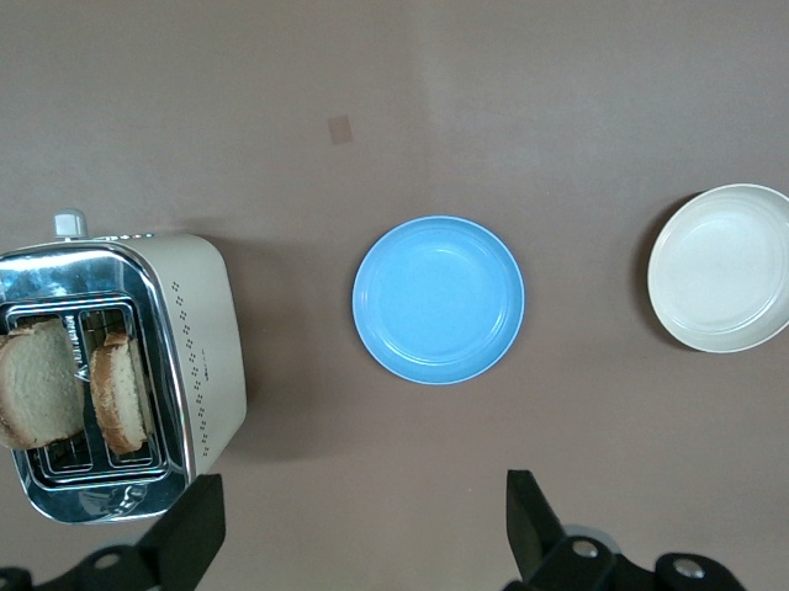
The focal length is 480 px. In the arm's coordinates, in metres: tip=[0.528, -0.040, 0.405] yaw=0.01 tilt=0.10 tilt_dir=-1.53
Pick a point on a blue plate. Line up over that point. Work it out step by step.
Blue plate: pixel (439, 294)
Where the gripper would land: (388, 287)
Offset right in the image: about 0.061 m
Offset up in the image: about -0.011 m
Image right, in the arm's axes = (cos(yaw), sin(yaw)) = (cos(0.01), sin(0.01)) = (1.000, 0.010)
Image up, in the arm's axes = (-sin(yaw), cos(yaw)) = (-0.010, 1.000)
Move = offset right * image right + offset up * image up = 0.061 * (1.000, 0.010) + (-0.011) * (-0.010, 1.000) = (0.061, -0.010) m
Goal = tip + move = (0.528, -0.040) + (0.061, -0.010) = (0.589, -0.050) m
Distance to move = sqrt(0.061^2 + (-0.010)^2) = 0.062 m
Already lined up (within 0.02 m)? 0.062 >= 0.02, so no
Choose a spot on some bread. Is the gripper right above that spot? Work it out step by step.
Bread: pixel (42, 397)
Where the gripper would land: (388, 287)
Offset right in the image: about -0.283 m
Offset up in the image: about -0.053 m
Image right, in the arm's axes = (cos(yaw), sin(yaw)) = (cos(0.01), sin(0.01)) = (1.000, 0.010)
Image up, in the arm's axes = (-sin(yaw), cos(yaw)) = (-0.010, 1.000)
Move = offset right * image right + offset up * image up = -0.283 * (1.000, 0.010) + (-0.053) * (-0.010, 1.000) = (-0.282, -0.056) m
Goal = tip + move = (0.528, -0.040) + (-0.282, -0.056) = (0.246, -0.096) m
Distance to move = sqrt((-0.282)^2 + (-0.056)^2) = 0.288 m
Lined up (within 0.02 m)? 0.288 >= 0.02, so no
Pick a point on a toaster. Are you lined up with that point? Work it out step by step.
Toaster: pixel (157, 288)
Where the gripper would land: (388, 287)
Offset right in the image: about -0.187 m
Offset up in the image: about 0.032 m
Image right, in the arm's axes = (cos(yaw), sin(yaw)) = (cos(0.01), sin(0.01)) = (1.000, 0.010)
Image up, in the arm's axes = (-sin(yaw), cos(yaw)) = (-0.010, 1.000)
Move = offset right * image right + offset up * image up = -0.187 * (1.000, 0.010) + 0.032 * (-0.010, 1.000) = (-0.187, 0.030) m
Goal = tip + move = (0.528, -0.040) + (-0.187, 0.030) = (0.341, -0.010) m
Distance to move = sqrt((-0.187)^2 + 0.030^2) = 0.189 m
Lined up (within 0.02 m)? 0.189 >= 0.02, so no
